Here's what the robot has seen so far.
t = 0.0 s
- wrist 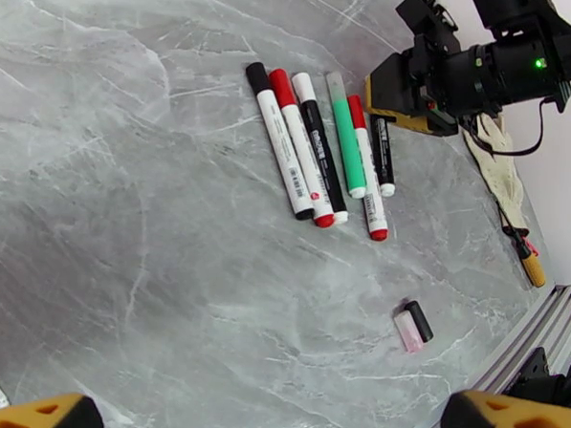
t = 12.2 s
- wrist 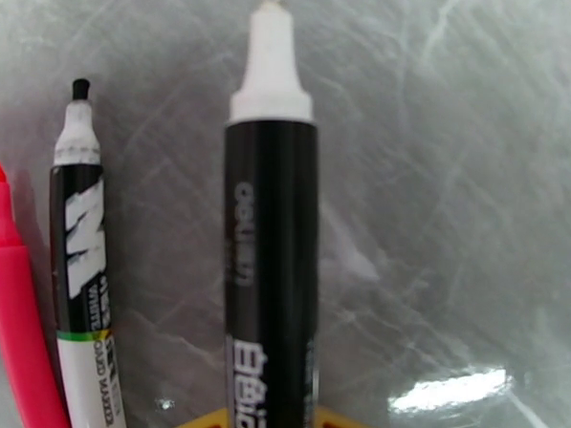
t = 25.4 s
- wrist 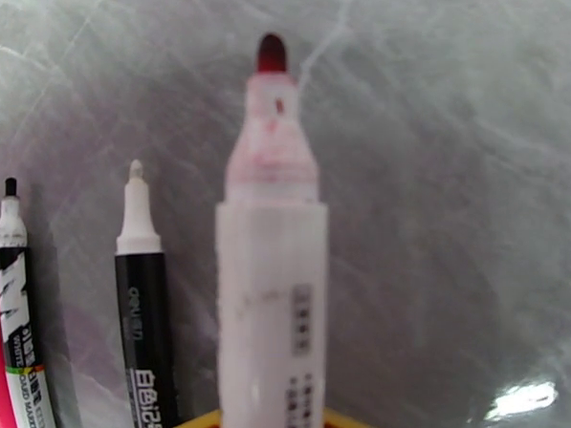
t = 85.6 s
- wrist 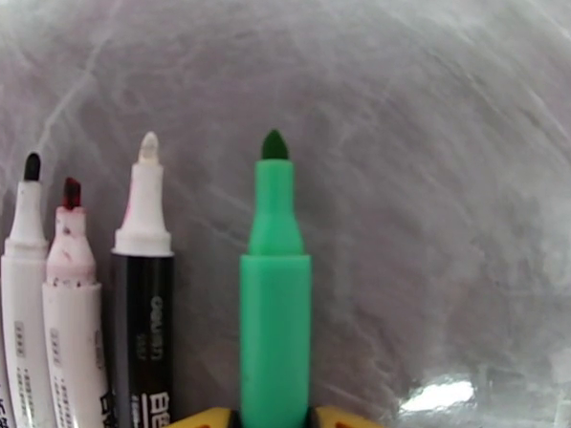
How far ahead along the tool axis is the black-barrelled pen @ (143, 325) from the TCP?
0.5 cm forward.
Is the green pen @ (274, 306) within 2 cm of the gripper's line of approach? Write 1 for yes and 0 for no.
0
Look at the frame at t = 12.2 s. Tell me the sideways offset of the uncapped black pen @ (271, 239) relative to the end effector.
Around 0.3 cm left.
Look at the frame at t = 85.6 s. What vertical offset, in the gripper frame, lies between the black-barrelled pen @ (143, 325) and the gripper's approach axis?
2.7 cm up in the wrist view.
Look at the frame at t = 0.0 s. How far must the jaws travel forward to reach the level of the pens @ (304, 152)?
It's 25.5 cm.
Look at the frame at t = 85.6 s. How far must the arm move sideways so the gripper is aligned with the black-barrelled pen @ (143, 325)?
3.1 cm left.
